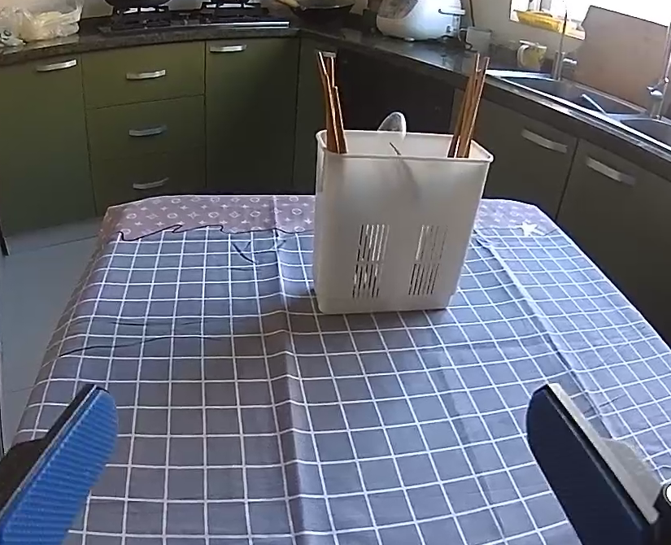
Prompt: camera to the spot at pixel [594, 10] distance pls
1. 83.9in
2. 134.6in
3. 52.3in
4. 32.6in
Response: 3.

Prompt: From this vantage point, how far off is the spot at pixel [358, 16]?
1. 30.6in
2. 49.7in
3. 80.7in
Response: 3.

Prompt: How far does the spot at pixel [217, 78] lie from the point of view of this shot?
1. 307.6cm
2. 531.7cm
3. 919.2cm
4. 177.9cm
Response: 4.

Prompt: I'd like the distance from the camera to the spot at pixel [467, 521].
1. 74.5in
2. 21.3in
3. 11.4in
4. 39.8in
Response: 3.

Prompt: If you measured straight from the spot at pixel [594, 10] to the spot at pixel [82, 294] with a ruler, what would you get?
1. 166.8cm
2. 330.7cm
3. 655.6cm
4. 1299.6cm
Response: 1.

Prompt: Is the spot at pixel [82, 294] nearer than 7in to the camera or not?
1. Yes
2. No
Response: 2.

